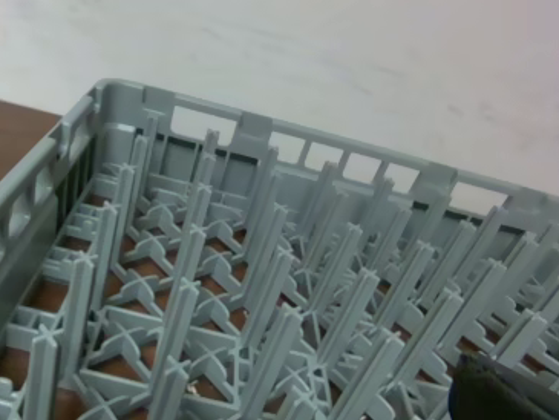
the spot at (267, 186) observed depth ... 45 centimeters
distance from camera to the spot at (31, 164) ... 27 centimeters
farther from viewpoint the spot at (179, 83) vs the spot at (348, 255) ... the spot at (179, 83)
